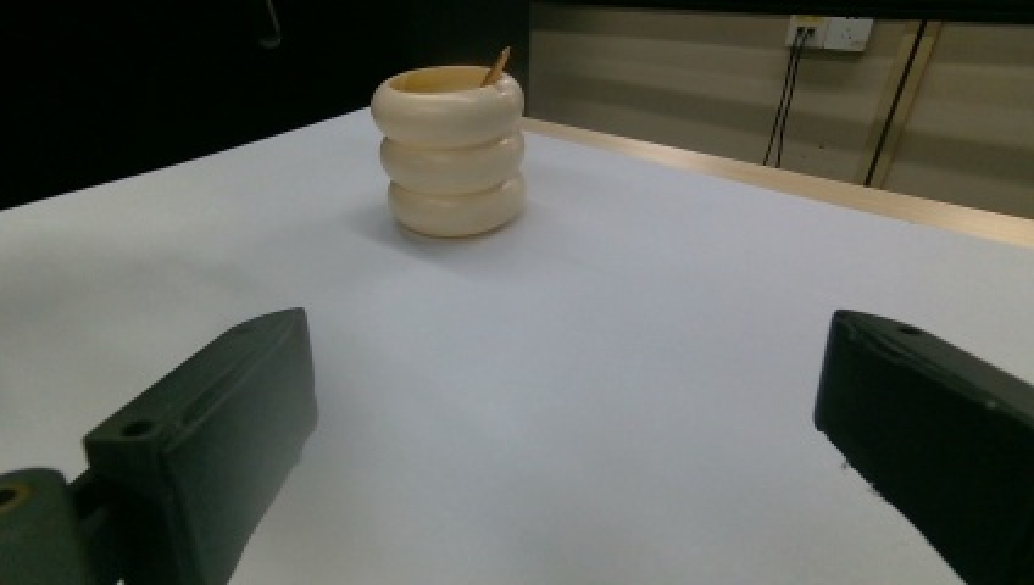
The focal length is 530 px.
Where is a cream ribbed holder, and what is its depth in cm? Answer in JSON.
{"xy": [447, 118], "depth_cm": 31.9}
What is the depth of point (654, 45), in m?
1.44
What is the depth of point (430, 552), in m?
0.18
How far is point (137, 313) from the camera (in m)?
0.31
